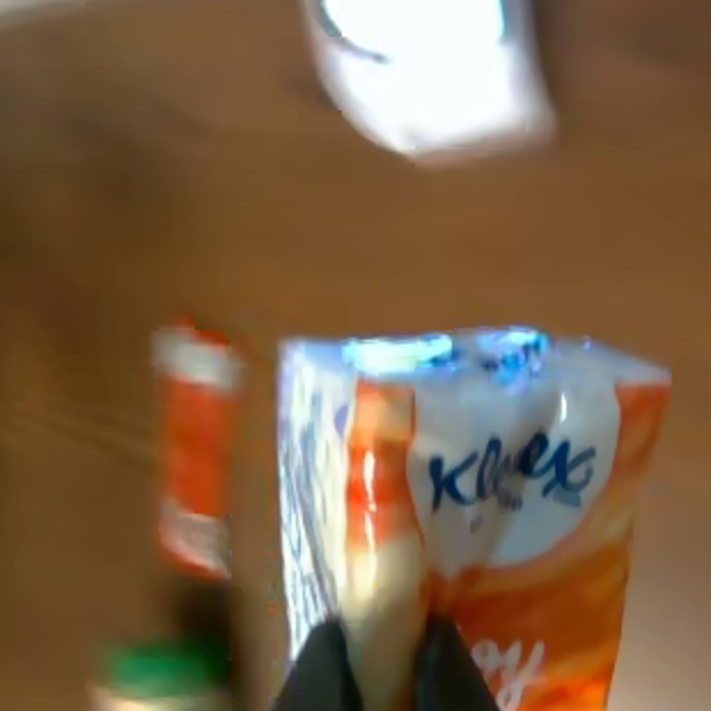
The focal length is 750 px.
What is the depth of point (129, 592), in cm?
49.5
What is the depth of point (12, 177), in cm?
55.2
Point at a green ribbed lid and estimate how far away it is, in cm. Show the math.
Pixel: (161, 668)
Opposite edges: (106, 675), (227, 665)
Apparent size = √((227 − 106)² + (675 − 665)²) = 121 px
Actual size ≈ 7.2 cm
Depth = focal length × actual size / apparent size = 750 × 7.2 / 121 = 44.6 cm
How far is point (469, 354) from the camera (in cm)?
9.2
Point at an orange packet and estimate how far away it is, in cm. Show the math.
Pixel: (198, 363)
Opposite edges: (197, 329), (197, 572)
Apparent size = 572 − 329 = 243 px
Actual size ≈ 15.5 cm
Depth = focal length × actual size / apparent size = 750 × 15.5 / 243 = 47.8 cm
